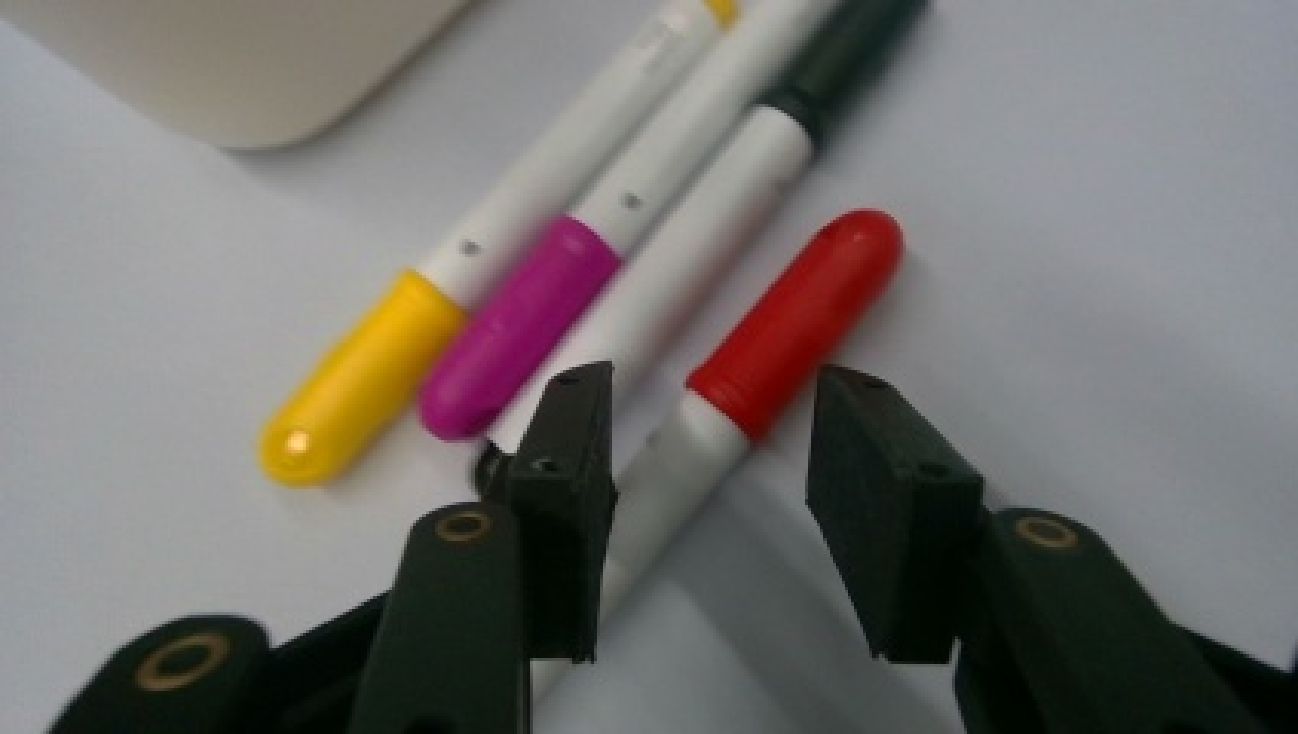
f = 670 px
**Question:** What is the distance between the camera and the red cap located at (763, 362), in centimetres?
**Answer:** 11 centimetres

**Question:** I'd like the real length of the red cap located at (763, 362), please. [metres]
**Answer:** 0.05 metres

